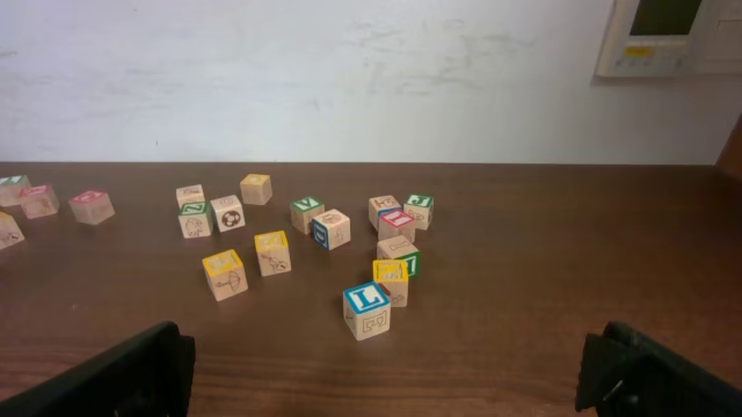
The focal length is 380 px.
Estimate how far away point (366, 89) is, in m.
0.576
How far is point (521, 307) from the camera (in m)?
0.339
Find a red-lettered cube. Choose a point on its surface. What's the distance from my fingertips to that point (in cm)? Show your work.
Where the fingertips would meet: at (366, 345), depth: about 9.5 cm
Red-lettered cube: at (91, 206), depth: about 45.3 cm
Forward = object depth - fingertip depth = 45.3 - 9.5 = 35.8 cm
Right of the fingertips: about -33.6 cm
Down from the fingertips: about -3.5 cm
Total distance = sqrt(forward^2 + right^2 + down^2) = sqrt(35.8^2 + (-33.6)^2 + (-3.5)^2) = 49.2 cm
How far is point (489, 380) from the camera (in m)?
0.273
